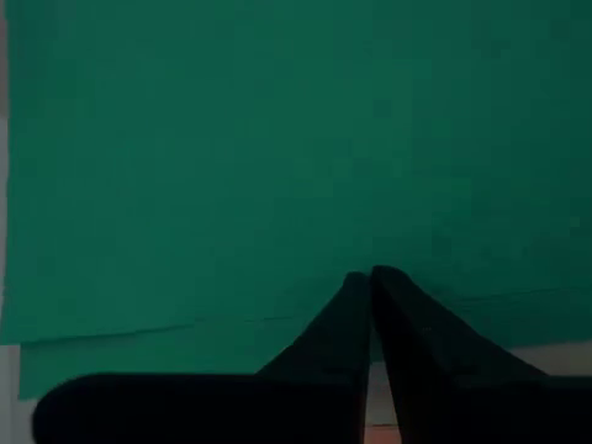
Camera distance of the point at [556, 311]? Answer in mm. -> about 94 millimetres
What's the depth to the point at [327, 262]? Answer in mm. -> about 116 millimetres
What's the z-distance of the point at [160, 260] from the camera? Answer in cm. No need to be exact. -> about 13 centimetres
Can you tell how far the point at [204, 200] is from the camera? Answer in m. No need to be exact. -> about 0.13 metres
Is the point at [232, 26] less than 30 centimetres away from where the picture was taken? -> yes
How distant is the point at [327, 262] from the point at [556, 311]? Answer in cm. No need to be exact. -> about 6 centimetres
